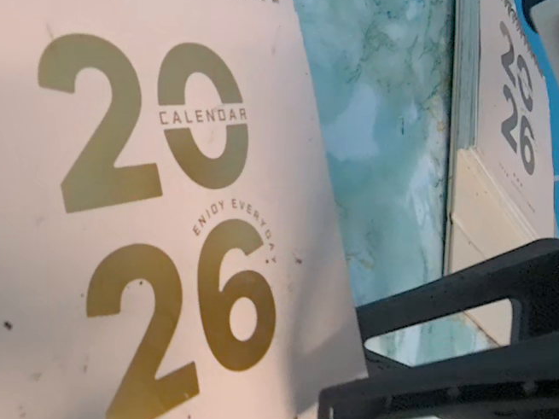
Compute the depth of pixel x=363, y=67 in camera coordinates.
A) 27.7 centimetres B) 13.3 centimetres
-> A) 27.7 centimetres
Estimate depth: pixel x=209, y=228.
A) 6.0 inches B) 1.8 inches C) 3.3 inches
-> A) 6.0 inches
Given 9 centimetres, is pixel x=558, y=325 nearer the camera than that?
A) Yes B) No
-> B) No
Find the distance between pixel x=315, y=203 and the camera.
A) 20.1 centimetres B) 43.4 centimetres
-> A) 20.1 centimetres
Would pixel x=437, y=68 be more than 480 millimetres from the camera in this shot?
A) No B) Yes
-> A) No
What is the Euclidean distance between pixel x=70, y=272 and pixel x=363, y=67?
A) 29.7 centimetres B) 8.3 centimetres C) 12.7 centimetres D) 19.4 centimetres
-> D) 19.4 centimetres
